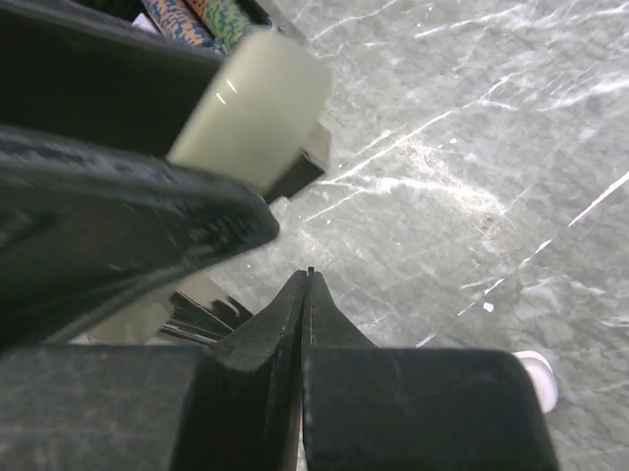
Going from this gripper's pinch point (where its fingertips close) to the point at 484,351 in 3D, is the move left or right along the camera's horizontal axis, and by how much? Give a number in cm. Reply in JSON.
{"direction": "right", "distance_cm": 2.0}

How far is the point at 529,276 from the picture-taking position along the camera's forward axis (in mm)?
262

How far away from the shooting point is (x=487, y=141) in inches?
11.31

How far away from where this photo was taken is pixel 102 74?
3.12 inches

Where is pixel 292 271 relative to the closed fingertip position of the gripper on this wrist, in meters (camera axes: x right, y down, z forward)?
(-0.021, 0.015, 0.193)

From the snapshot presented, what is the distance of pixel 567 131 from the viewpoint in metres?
0.27

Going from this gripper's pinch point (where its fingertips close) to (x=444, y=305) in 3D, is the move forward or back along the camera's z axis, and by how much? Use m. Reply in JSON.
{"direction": "forward", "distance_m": 0.133}

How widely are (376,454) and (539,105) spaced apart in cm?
31.0

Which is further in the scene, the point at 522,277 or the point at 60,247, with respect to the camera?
the point at 522,277

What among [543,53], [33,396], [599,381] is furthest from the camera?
[543,53]

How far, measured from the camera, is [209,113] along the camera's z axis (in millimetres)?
63

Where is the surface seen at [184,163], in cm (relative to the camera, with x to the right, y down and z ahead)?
(-2.3, -1.2, 6.5)

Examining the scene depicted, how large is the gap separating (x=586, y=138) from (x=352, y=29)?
21.8 centimetres

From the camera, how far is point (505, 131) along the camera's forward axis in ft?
0.93

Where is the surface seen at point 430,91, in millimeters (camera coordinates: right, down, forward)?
(89, -116, 312)

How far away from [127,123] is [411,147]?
0.26m

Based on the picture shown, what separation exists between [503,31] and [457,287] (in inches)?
7.86

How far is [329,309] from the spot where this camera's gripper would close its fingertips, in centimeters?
4.7

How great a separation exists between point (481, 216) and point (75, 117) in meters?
0.26

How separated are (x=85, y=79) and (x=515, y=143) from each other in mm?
277

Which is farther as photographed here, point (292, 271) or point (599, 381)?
point (292, 271)

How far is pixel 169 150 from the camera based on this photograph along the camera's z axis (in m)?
0.10

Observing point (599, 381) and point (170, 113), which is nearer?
point (170, 113)

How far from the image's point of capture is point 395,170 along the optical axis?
0.32 meters

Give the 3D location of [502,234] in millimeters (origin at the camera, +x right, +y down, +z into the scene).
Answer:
(128, 0, 273)

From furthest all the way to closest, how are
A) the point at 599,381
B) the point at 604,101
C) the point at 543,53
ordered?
1. the point at 543,53
2. the point at 604,101
3. the point at 599,381

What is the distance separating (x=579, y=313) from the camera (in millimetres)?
246
